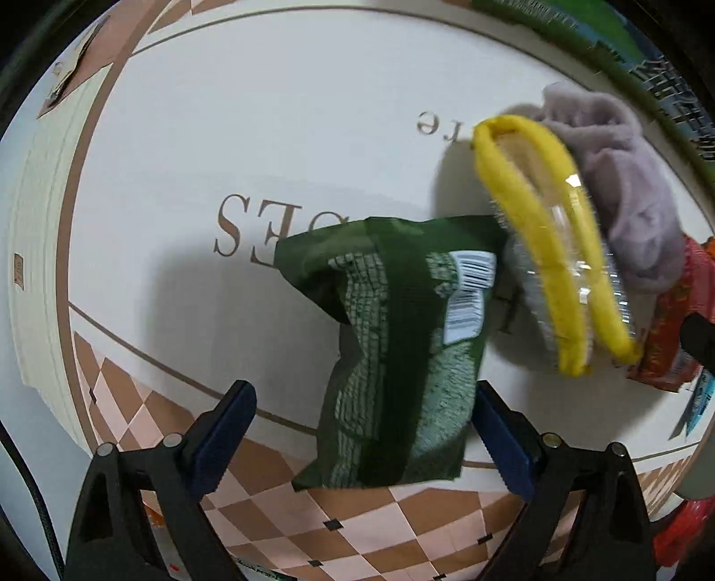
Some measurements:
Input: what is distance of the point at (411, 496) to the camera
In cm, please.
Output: 10.0 cm
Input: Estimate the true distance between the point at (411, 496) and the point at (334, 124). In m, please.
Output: 0.153 m
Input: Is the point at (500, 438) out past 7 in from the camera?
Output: No
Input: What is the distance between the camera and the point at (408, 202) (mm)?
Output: 81 mm
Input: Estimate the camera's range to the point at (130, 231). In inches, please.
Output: 3.7 in
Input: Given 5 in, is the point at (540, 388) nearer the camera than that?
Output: Yes
